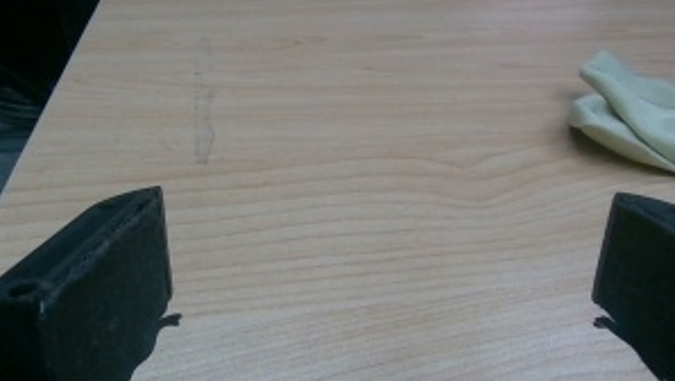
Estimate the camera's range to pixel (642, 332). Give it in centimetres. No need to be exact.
8
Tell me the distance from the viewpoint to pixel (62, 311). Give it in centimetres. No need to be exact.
6
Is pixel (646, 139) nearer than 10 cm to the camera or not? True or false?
False.
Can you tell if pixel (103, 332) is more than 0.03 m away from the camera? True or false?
True.
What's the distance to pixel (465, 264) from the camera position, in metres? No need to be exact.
0.18
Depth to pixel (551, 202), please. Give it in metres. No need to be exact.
0.21
